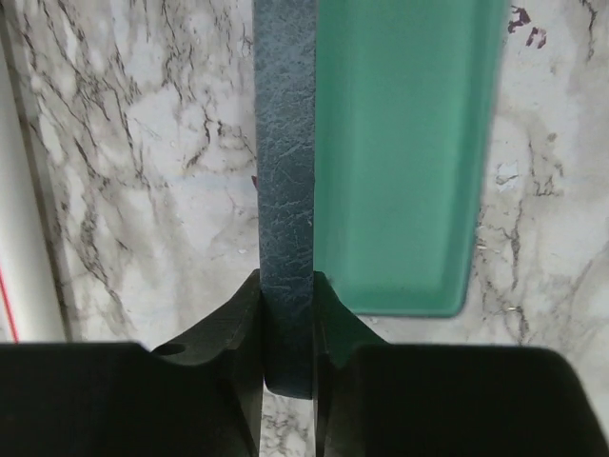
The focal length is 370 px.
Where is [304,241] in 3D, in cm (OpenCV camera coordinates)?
(-0.1, 0.2, 11.0)

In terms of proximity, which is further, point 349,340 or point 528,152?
point 528,152

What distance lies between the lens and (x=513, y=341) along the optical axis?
20.4 centimetres

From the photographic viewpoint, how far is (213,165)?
0.187m

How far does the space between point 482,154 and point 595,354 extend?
0.429ft

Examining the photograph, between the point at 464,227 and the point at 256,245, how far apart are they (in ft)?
0.352

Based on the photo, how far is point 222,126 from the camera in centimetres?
18.2

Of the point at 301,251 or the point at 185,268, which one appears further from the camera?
the point at 185,268

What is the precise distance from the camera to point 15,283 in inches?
7.26

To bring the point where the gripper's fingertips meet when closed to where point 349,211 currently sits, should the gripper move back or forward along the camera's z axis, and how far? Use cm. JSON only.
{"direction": "forward", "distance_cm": 4.0}

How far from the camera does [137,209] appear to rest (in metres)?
0.197

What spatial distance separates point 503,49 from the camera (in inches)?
6.46

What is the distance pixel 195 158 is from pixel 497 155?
147 mm

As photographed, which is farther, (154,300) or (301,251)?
(154,300)

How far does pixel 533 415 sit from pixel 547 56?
186 millimetres

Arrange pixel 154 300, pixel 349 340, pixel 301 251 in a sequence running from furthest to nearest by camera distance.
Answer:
1. pixel 154 300
2. pixel 301 251
3. pixel 349 340

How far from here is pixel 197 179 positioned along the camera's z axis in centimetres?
19.0

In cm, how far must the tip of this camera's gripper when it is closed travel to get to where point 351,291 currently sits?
6.2

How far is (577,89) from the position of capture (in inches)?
6.55

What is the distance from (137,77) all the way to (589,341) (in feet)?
0.891

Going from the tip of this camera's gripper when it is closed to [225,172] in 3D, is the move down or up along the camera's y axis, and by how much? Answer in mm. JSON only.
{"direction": "up", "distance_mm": 49}

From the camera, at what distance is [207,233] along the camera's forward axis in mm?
198

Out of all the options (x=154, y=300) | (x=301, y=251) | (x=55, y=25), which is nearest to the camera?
(x=301, y=251)

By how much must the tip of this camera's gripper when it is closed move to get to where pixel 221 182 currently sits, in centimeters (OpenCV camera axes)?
(-3.7, -4.5, 4.0)

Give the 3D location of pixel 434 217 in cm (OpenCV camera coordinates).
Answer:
(6.4, -0.8, 18.7)

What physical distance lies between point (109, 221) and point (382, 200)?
14.5 centimetres

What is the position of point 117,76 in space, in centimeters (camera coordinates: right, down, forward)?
(-9.2, -7.5, 17.8)
